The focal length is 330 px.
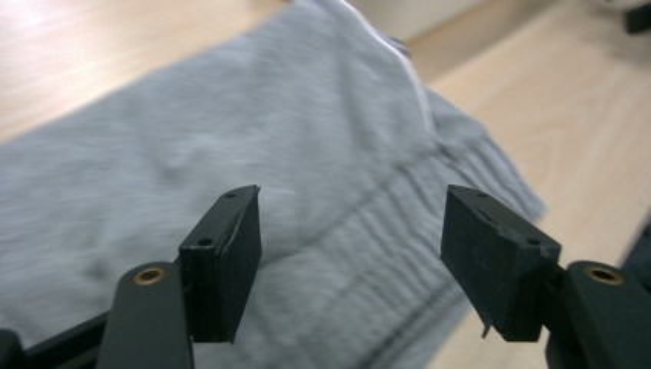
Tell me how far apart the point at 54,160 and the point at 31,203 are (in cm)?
2.5

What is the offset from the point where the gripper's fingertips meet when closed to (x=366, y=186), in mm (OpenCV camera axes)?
(12, -6, 64)

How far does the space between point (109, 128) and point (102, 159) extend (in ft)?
0.070

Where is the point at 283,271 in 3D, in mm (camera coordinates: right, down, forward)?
(-19, 38, 148)

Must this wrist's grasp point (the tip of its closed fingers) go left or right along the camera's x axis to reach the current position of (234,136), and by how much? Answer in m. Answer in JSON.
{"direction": "left", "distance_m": 0.061}

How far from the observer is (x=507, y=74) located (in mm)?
249

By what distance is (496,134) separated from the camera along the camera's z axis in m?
0.211

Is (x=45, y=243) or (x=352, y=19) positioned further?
(x=352, y=19)

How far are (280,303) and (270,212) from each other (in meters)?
0.043

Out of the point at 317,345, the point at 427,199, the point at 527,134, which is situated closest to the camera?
the point at 317,345

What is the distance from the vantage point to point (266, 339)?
133mm

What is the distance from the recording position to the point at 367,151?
19.1 cm

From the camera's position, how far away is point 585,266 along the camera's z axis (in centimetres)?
6.8

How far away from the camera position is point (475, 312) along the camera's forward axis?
14.9 centimetres

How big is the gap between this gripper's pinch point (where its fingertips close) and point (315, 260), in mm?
49

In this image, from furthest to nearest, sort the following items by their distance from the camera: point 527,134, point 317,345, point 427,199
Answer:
point 527,134, point 427,199, point 317,345

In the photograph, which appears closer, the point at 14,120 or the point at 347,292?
the point at 347,292

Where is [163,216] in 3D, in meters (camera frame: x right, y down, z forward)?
(-0.076, 0.015, 0.156)

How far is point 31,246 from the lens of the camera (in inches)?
5.59

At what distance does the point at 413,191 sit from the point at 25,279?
179 millimetres

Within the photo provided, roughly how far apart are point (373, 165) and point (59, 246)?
0.153 metres

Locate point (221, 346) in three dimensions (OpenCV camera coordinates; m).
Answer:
(-0.041, 0.064, 0.131)

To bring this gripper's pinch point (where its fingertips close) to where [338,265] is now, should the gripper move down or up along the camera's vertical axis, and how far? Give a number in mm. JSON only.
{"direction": "down", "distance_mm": 29}

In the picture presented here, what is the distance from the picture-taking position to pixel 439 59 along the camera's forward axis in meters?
0.251

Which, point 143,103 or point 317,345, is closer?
point 317,345

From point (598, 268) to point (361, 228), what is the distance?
0.341ft

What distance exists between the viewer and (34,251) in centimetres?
14.1
